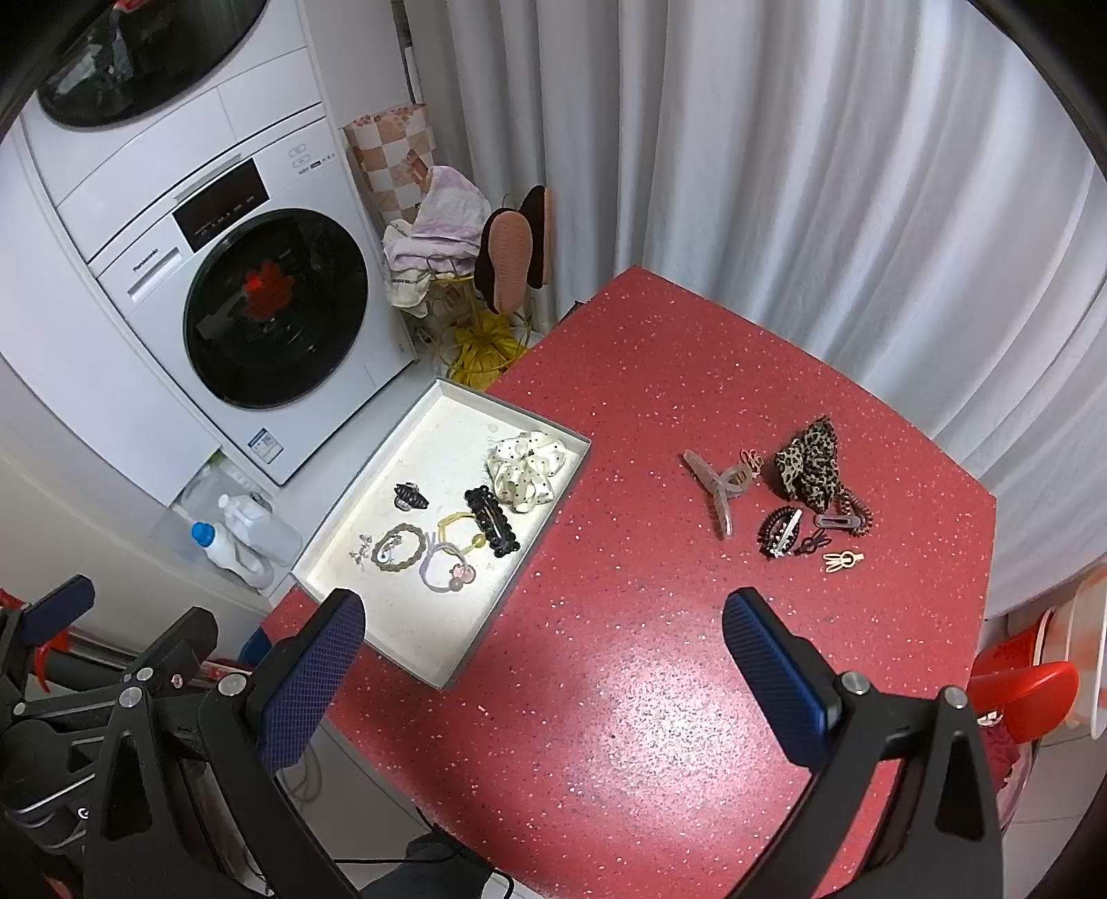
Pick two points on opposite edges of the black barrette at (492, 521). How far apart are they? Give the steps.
Physical size ≈ 7.7 cm
Edge pixels: (476, 488), (508, 554)
Size in pixels = √((508 - 476)² + (554 - 488)²) = 73 px
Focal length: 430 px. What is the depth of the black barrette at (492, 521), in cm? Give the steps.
Distance = focal length × physical size / size in pixels = 430 × 7.7 / 73 = 45.4 cm
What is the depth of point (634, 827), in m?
0.279
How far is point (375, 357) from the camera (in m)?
1.131
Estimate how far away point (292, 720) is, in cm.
6.8
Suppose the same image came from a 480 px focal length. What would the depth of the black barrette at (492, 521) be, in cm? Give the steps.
Distance = focal length × physical size / size in pixels = 480 × 7.7 / 73 = 50.6 cm
